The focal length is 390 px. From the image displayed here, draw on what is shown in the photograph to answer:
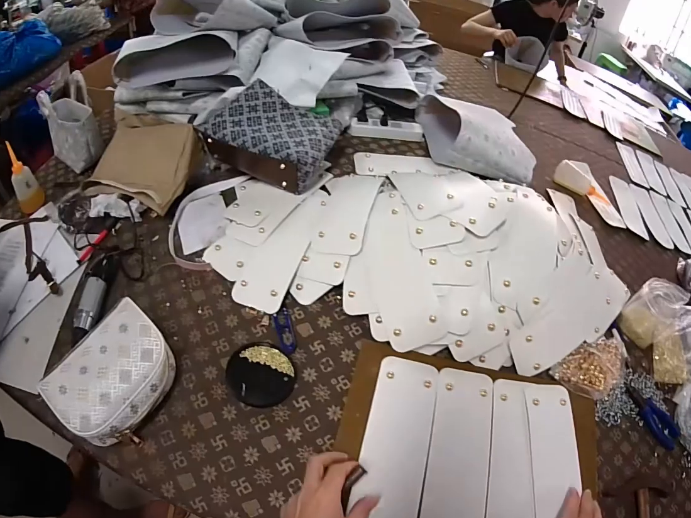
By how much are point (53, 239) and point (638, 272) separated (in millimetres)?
1286

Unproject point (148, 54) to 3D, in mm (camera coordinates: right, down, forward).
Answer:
(-500, -505, 774)

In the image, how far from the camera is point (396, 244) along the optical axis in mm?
596

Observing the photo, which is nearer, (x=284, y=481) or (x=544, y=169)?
(x=284, y=481)

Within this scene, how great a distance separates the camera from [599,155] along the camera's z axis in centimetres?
105.1

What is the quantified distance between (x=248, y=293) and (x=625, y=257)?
837 millimetres

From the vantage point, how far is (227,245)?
25.80 inches

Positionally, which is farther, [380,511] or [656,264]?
[656,264]

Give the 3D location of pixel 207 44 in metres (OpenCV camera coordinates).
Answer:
(-0.338, -0.511, 0.780)

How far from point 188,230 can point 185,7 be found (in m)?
0.79

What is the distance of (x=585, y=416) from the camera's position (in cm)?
48.4

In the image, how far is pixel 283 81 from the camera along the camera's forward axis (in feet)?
2.55

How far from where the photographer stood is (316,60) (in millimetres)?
800

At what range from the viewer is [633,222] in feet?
2.73

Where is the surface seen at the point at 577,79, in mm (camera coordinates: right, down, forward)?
(1488, -1182, 1983)

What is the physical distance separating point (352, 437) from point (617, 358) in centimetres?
49.0

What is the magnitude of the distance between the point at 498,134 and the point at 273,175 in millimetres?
523

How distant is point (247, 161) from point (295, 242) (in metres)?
0.24

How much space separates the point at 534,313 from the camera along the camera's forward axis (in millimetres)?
528

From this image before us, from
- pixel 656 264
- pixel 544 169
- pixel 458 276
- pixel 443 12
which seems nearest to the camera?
pixel 458 276

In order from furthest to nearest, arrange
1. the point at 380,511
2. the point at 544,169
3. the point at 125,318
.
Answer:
1. the point at 544,169
2. the point at 125,318
3. the point at 380,511

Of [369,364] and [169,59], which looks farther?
[169,59]

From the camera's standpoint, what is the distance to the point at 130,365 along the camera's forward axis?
430 millimetres
